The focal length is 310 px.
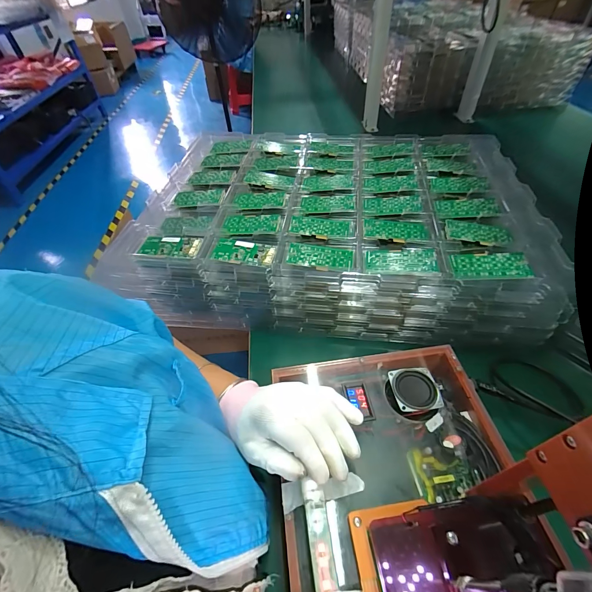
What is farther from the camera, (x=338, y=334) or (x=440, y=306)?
(x=338, y=334)

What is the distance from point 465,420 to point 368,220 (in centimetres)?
31.0

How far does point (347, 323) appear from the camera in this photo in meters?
0.482

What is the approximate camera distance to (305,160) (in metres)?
0.636

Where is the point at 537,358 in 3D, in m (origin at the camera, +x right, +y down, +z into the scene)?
(0.352, 0.092, 0.448)

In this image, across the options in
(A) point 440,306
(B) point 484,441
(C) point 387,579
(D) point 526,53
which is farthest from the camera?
(D) point 526,53

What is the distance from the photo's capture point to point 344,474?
265mm

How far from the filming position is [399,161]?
60.1 cm

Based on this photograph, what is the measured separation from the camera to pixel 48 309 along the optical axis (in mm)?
199

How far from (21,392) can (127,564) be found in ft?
0.354

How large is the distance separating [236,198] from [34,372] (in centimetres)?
44.7

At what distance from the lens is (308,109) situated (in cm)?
123.3

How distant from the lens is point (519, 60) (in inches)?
37.60

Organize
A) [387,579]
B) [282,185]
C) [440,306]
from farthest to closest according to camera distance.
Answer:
[282,185]
[440,306]
[387,579]

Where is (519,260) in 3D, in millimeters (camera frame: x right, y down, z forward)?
(295, -46, 405)

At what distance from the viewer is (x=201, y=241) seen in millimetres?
489

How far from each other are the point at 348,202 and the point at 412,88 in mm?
778

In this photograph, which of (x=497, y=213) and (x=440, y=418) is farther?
(x=497, y=213)

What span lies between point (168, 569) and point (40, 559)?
7.2 cm

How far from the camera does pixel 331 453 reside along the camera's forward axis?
0.882 feet

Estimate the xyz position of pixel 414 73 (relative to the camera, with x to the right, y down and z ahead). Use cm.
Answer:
(37.7, -70.9, 98.0)

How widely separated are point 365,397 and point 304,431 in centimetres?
11.4

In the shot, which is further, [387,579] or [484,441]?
[484,441]
